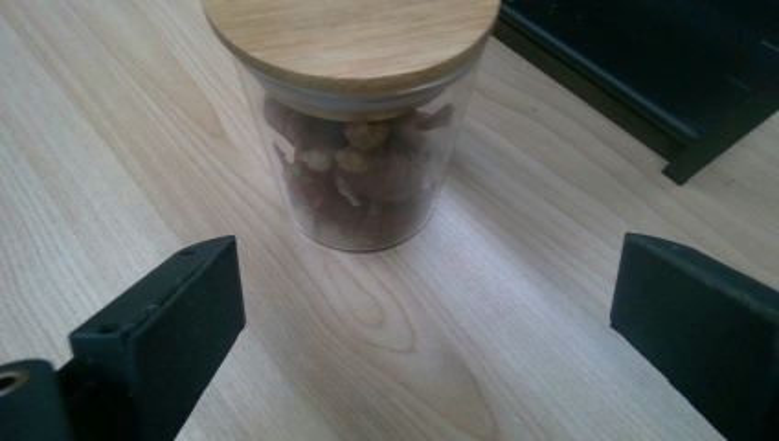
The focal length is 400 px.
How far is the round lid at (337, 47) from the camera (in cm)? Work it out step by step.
Real size ≈ 5.0 cm
Endpoints: (230, 47), (478, 47)
Apparent size = 478 - 230 = 248 px
Distance from the camera = focal length · real size / apparent size = 400 · 5.0 / 248 = 8.1 cm
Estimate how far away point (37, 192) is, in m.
0.156
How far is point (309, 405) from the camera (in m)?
0.125
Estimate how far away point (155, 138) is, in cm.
17.0
